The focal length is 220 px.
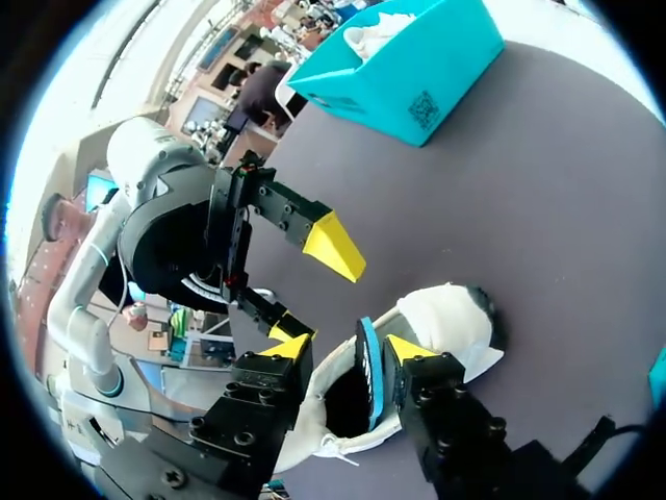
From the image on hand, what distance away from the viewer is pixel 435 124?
9.48 inches

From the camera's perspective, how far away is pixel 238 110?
1.679 m

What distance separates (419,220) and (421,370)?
197 mm

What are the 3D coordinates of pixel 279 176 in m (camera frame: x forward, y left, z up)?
(0.573, 0.196, 0.226)

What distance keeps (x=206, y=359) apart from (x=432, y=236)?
267.5cm

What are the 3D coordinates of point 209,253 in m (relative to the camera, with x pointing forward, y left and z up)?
(0.151, 0.112, 0.002)

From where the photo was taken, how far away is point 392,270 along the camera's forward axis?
0.833ft

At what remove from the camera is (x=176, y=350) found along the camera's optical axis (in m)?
1.476

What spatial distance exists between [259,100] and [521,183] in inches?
74.12

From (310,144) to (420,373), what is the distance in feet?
1.796

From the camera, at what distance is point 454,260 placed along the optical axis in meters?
0.205

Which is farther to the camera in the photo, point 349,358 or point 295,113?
point 295,113

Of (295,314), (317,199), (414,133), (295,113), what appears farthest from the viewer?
(295,113)

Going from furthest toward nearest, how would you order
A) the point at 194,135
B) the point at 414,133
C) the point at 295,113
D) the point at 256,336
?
the point at 194,135 → the point at 295,113 → the point at 256,336 → the point at 414,133

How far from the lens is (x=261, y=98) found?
1315mm

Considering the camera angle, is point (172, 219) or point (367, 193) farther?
point (367, 193)

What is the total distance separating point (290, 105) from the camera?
1351 mm

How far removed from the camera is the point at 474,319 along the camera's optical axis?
0.368ft

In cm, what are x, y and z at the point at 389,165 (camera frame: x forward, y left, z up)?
(29.6, -6.0, 13.2)

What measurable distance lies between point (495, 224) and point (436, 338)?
148mm

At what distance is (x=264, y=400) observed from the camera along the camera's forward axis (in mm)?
61

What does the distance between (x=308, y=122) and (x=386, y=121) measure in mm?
400

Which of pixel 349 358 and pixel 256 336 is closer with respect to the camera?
pixel 349 358
